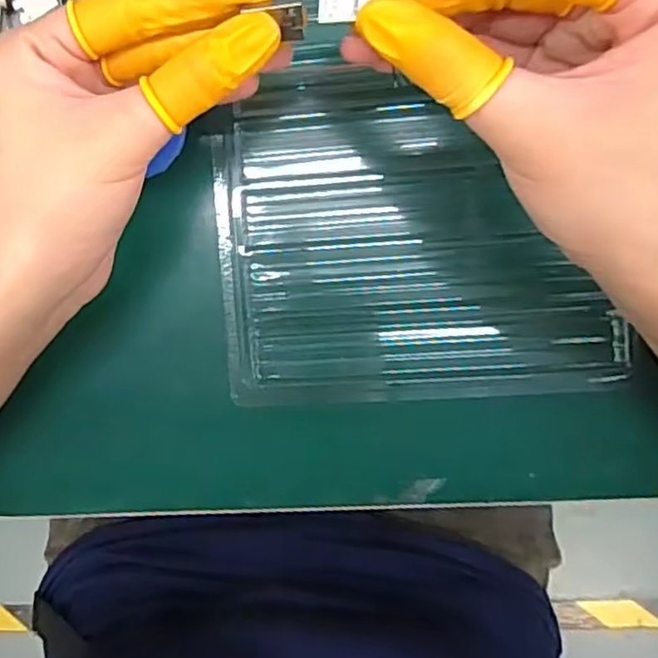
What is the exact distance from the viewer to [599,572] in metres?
1.166

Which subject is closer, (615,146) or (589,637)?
(615,146)

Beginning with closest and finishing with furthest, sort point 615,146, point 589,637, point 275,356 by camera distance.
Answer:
1. point 615,146
2. point 275,356
3. point 589,637

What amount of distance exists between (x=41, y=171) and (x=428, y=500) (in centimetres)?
20.8

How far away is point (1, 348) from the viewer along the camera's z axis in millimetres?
199

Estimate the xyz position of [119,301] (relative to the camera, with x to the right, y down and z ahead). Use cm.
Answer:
(-9.6, -1.3, 28.0)

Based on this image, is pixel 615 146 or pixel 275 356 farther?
pixel 275 356

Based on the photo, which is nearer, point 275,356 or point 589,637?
point 275,356

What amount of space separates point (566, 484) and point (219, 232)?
176 millimetres

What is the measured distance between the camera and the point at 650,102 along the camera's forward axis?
178 mm

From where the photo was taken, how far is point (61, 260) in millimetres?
188

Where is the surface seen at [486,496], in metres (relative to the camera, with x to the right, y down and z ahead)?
(0.061, 0.067, 0.299)

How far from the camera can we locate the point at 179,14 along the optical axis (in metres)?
0.179

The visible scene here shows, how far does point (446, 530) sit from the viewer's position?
48.1cm

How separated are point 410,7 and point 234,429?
0.180 meters

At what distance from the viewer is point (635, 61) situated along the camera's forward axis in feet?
0.575

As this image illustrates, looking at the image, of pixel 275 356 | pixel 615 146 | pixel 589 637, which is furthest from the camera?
pixel 589 637

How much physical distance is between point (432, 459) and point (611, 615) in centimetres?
99.2

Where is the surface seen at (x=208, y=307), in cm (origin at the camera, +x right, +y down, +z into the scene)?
(-5.5, -1.0, 28.0)

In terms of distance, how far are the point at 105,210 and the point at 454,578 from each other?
35.8 centimetres

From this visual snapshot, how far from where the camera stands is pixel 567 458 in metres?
0.297

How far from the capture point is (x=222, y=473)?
284 millimetres
